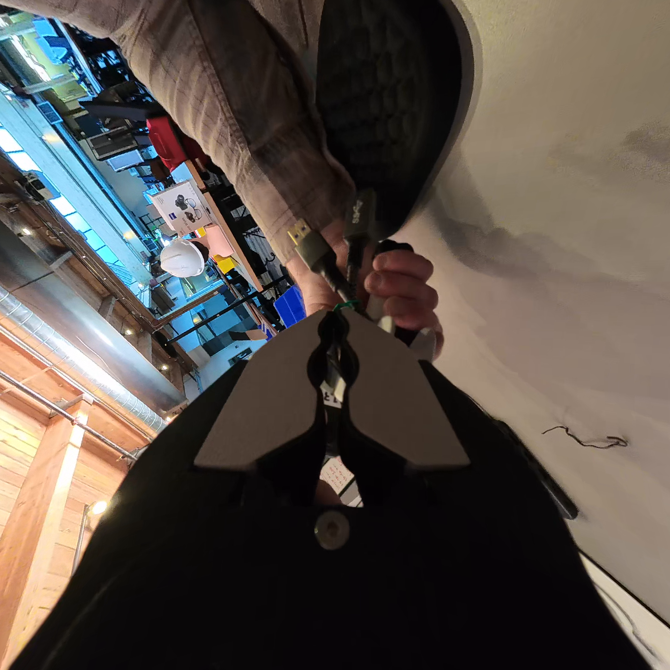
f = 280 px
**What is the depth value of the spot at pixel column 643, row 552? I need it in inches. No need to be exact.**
Looks like 10 inches.

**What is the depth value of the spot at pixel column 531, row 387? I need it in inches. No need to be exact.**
Looks like 10 inches.

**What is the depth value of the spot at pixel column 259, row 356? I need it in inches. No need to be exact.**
Looks like 4 inches.

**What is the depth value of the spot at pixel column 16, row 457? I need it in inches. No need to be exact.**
Looks like 109 inches.

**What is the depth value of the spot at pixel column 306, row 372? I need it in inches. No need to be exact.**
Looks like 3 inches.

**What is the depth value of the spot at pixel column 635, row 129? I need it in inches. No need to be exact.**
Looks like 5 inches.

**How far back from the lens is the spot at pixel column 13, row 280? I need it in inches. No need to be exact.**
120 inches, roughly.

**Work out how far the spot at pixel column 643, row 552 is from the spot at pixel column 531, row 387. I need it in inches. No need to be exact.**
7 inches or so.

